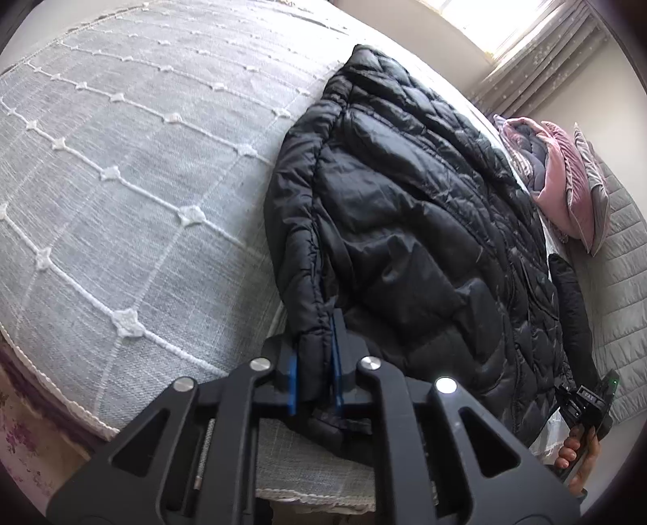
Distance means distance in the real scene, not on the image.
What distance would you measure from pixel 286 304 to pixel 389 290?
0.064 meters

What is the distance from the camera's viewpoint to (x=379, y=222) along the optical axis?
0.528 ft

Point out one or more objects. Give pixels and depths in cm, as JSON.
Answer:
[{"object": "bed", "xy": [121, 182], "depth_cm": 11.4}, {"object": "black puffy jacket", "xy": [405, 226], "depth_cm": 17.1}]

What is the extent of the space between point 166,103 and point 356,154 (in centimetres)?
17.5

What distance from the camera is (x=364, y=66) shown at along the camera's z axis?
0.273m

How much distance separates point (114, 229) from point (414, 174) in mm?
223

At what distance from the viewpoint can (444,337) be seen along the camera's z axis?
14.3cm

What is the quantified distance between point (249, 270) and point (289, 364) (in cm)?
7.2

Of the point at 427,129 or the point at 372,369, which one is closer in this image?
the point at 372,369

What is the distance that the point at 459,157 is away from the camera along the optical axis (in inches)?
11.75

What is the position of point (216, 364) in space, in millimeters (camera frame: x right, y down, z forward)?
(-52, 51, 107)

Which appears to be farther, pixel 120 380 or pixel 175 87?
pixel 175 87

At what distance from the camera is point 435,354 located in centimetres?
13.7

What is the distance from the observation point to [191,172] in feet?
0.462

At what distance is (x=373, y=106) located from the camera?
9.88 inches

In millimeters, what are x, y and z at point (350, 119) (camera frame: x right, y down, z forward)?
(26, -134, 206)

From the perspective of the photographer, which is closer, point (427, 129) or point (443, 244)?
point (443, 244)

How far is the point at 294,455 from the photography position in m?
0.103
